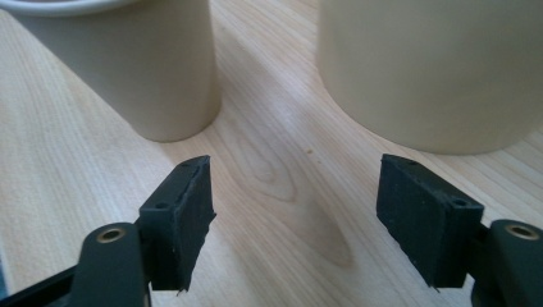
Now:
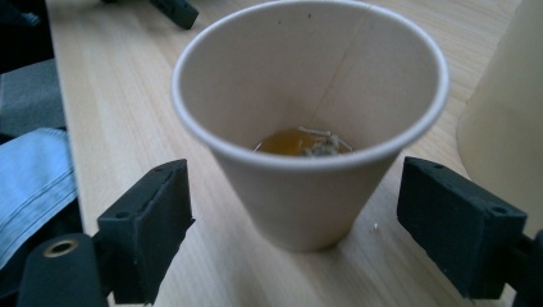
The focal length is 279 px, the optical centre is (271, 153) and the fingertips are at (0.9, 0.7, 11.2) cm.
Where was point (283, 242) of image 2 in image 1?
[154, 129]
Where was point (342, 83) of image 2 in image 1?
out of view
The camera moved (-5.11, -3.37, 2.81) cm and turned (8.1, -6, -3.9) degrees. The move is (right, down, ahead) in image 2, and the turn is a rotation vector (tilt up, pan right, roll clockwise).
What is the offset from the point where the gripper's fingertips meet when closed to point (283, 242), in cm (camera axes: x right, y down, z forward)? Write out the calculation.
In image 1: (154, 129)
Lens distortion: small
Corrected for the turn = (154, 129) rotated by (-8.1, 6, 3.9) degrees = (188, 162)
Shift in x = 188 − 283 = -95 px
Pixels from centre = 188 − 271 = -83 px
Depth = (focal length × move right − pixels from centre × move ahead) ÷ shift = (279 × (-5.11) − (-83) × 2.81) ÷ (-95) = (-1425.69 − (-233.23)) ÷ (-95) = -1192.46 ÷ (-95) = 12.6 cm
Right of the camera = (x − centre x) × depth ÷ focal length = (283 − 271) × 12.6 ÷ 279 = 0.5 cm
Down from the camera = (y − centre y) × depth ÷ focal length = (242 − 153) × 12.6 ÷ 279 = 4.0 cm
Offset = (right, down, depth) − fingertips = (0.5, 4.0, 12.6) − (0.9, 0.7, 11.2) = (-0.4, 3.3, 1.4) cm
Between the fingers? no
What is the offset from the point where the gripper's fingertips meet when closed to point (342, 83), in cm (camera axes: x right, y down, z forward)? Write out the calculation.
In image 1: out of view, so can't triangulate
Depth ≈ 12.0 cm
Right of the camera = (x − centre x) × depth ÷ focal length = (342 − 271) × 12.0 ÷ 279 = 3.1 cm
Down from the camera = (y − centre y) × depth ÷ focal length = (83 − 153) × 12.0 ÷ 279 = -3.0 cm
Offset = (right, down, depth) − fingertips = (3.1, -3.0, 12.0) − (0.9, 0.7, 11.2) = (2.2, -3.7, 0.8) cm
Between the fingers? no
